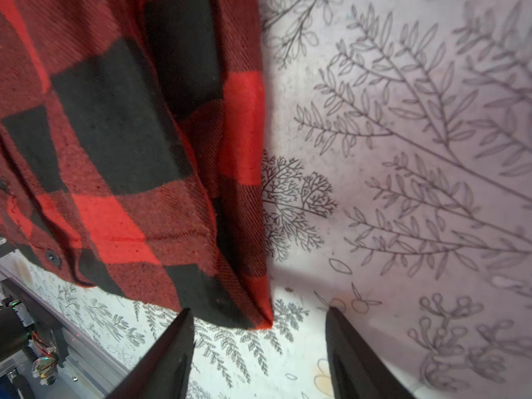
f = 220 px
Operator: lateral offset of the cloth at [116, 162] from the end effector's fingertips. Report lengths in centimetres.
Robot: Left: 5.0 centimeters
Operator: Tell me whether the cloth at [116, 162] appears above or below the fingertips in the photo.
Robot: Above
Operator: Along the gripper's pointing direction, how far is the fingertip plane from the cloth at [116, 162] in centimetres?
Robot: ~1.5 centimeters
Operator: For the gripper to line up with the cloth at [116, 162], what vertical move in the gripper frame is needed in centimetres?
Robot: Up: 6.1 centimeters
